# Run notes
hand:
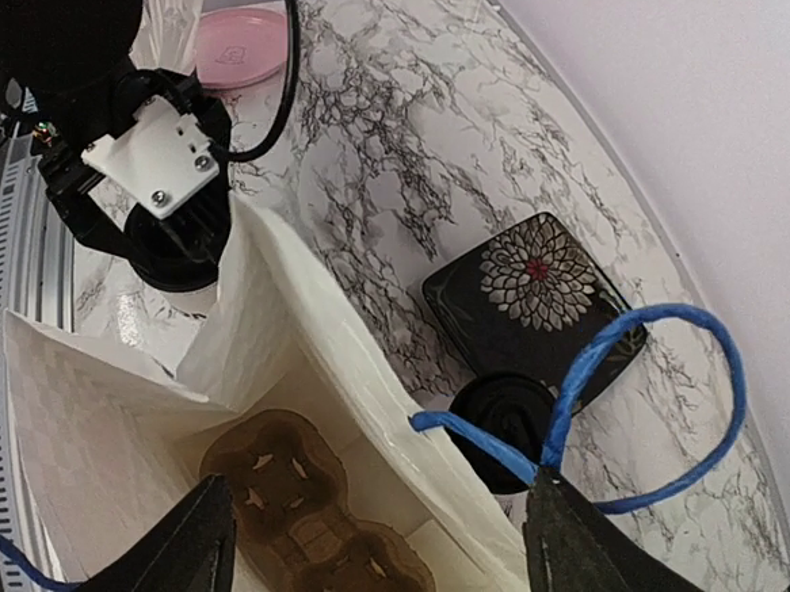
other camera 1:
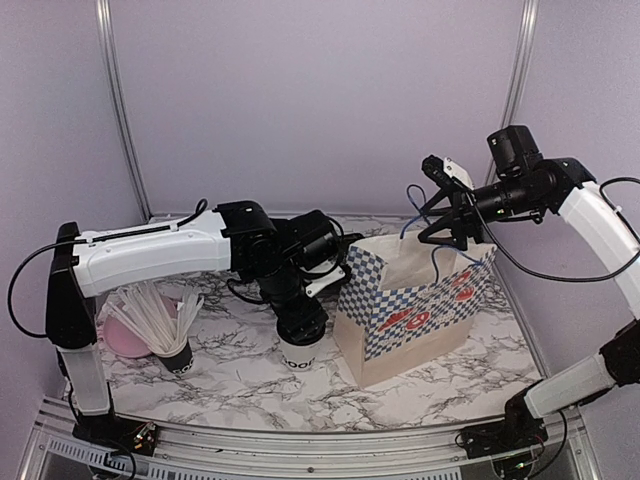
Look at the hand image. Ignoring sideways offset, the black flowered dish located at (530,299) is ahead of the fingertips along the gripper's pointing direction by 341 mm.
